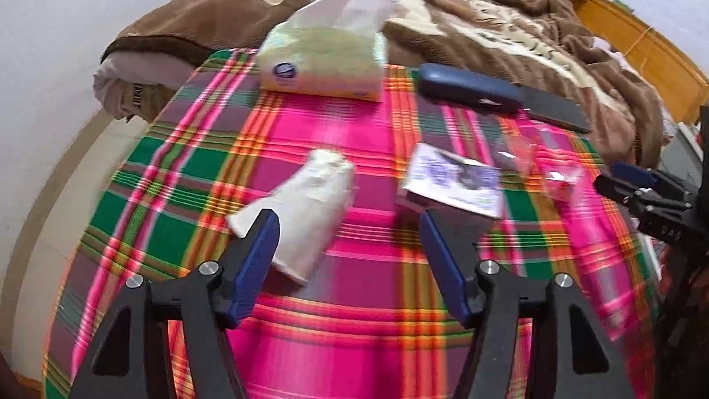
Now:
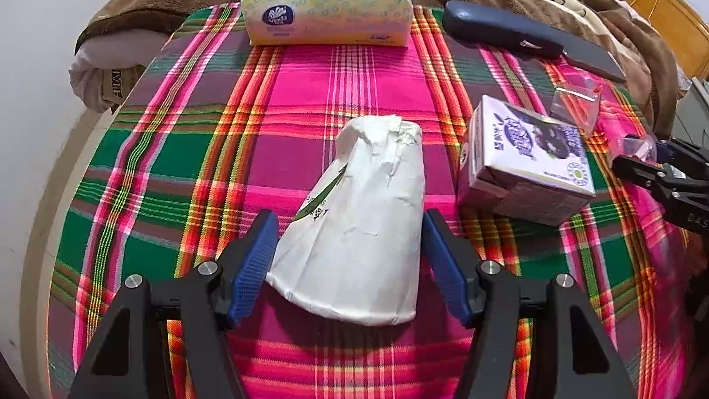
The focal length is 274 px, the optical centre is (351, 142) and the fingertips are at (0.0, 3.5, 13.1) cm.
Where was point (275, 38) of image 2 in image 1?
[281, 87]
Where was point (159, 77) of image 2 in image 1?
[186, 102]
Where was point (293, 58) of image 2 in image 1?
[293, 104]
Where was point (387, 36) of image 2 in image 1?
[365, 93]
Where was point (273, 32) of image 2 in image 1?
[280, 82]
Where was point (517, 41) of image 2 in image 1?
[477, 99]
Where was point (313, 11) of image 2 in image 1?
[311, 70]
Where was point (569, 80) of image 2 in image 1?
[522, 131]
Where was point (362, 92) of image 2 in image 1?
[341, 135]
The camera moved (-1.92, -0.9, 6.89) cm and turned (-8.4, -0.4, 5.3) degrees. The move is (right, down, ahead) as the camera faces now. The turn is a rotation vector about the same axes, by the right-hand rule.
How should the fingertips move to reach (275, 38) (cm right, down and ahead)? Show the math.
In image 1: (281, 87)
Lens distortion: too large to triangulate
Estimated depth ≈ 20.6 cm
Right of the camera ≈ -6.2 cm
Down from the camera ≈ -8.5 cm
Offset = (right, down, depth) - fingertips = (-6.2, -8.5, 20.6) - (0.0, 3.5, 13.1) = (-6.2, -12.0, 7.5) cm
If I closed now, would that point be between the fingertips? no
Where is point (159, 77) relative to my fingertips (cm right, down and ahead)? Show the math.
In image 1: (186, 102)
Lens distortion: too large to triangulate
Estimated depth ≈ 19.3 cm
Right of the camera ≈ -17.0 cm
Down from the camera ≈ -5.8 cm
Offset = (right, down, depth) - fingertips = (-17.0, -5.8, 19.3) - (0.0, 3.5, 13.1) = (-17.0, -9.3, 6.2) cm
If I closed now, would that point be between the fingertips? no
